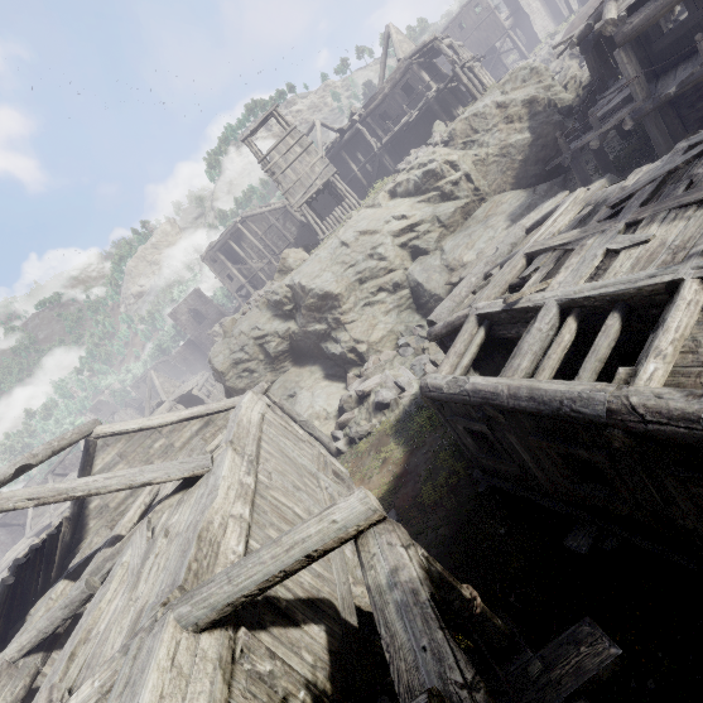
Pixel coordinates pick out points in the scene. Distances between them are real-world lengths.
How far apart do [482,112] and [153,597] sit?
25091mm

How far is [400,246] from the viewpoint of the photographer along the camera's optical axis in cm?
2065

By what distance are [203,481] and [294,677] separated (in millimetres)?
4424

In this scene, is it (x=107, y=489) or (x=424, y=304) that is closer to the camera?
(x=107, y=489)

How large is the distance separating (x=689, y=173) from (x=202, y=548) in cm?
1047

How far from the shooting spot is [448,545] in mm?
9387

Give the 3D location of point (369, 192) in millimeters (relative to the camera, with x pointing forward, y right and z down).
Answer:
(32835, 1353, -12743)

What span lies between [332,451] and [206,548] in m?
11.3

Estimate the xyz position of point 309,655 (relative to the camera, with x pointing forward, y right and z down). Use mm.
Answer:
(5274, -564, 4066)

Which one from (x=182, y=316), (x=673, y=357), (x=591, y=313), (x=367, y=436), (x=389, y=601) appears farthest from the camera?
(x=182, y=316)

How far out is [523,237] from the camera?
12.7 m

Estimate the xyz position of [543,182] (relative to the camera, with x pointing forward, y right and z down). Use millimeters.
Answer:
(22551, 10347, -9151)

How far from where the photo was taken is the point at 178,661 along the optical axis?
3734mm

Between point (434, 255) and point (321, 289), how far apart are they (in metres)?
5.75

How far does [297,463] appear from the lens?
11321 millimetres

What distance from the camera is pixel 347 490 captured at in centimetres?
1309

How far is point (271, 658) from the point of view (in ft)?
14.9

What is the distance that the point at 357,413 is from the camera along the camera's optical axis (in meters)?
17.1

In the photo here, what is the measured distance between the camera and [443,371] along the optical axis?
9.14 m

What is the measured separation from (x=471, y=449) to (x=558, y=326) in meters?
3.52

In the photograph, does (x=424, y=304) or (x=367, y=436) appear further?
(x=424, y=304)

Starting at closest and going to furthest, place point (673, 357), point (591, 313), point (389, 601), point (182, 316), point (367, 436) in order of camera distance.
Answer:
point (389, 601), point (673, 357), point (591, 313), point (367, 436), point (182, 316)

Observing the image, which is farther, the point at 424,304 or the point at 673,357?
the point at 424,304
